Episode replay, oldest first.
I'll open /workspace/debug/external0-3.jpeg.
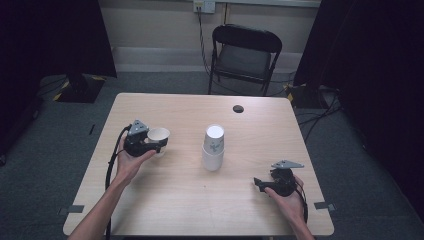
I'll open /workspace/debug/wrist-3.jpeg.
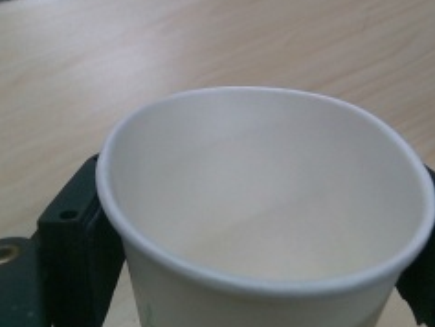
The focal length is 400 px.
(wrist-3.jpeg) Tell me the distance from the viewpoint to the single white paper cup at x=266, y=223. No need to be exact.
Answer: 4 inches.
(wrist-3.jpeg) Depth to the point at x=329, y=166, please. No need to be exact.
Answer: 4 inches.
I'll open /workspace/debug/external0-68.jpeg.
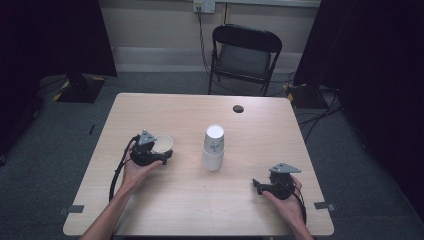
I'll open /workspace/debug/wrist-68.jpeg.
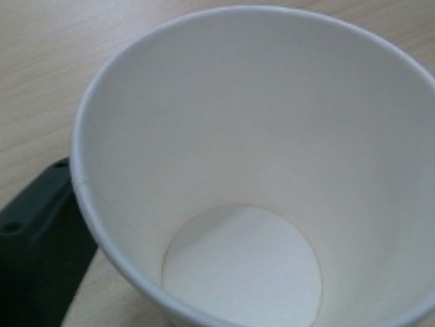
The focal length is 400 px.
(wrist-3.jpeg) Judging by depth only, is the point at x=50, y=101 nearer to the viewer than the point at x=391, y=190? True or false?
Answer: False.
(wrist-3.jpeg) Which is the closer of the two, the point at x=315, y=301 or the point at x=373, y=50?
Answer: The point at x=315, y=301.
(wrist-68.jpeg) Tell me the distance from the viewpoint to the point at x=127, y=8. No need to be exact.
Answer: 9 inches.
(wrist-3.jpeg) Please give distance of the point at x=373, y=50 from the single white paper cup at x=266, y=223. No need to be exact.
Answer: 10 inches.
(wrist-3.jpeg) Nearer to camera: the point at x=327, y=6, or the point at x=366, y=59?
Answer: The point at x=366, y=59.
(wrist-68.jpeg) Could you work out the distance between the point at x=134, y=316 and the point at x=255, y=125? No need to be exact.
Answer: 3 inches.
